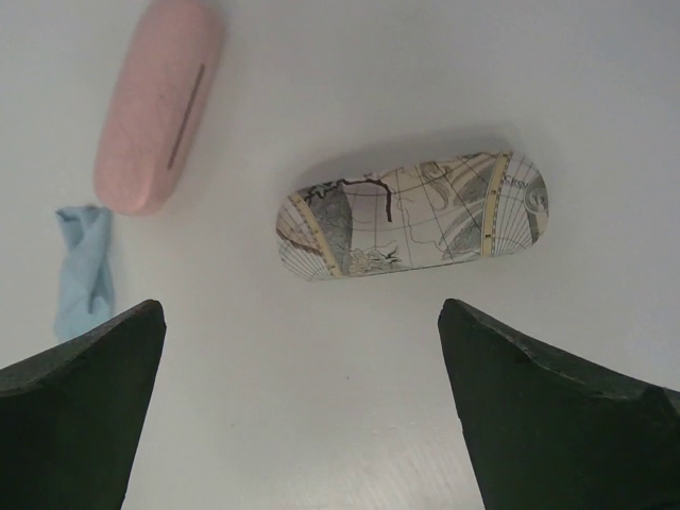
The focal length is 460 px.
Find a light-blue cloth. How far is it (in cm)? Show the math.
Location: (85, 222)
Edges: (60, 273), (109, 274)
Size in the image = √((109 - 60)² + (274 - 273)²) = 49 px
True size ≈ 3.8 cm
Depth = focal length · true size / size in the image = 460 · 3.8 / 49 = 35.7 cm
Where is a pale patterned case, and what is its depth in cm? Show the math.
Location: (451, 211)
Edges: (278, 241), (546, 194)
Size in the image = √((546 - 278)² + (241 - 194)²) = 272 px
True size ≈ 15.3 cm
Depth = focal length · true size / size in the image = 460 · 15.3 / 272 = 25.9 cm
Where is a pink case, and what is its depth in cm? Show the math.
Location: (163, 84)
Edges: (114, 93), (198, 118)
Size in the image = √((198 - 114)² + (118 - 93)²) = 88 px
True size ≈ 6.1 cm
Depth = focal length · true size / size in the image = 460 · 6.1 / 88 = 31.9 cm
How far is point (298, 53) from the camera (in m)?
0.314
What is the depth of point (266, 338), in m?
0.323
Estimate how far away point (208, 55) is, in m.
0.318
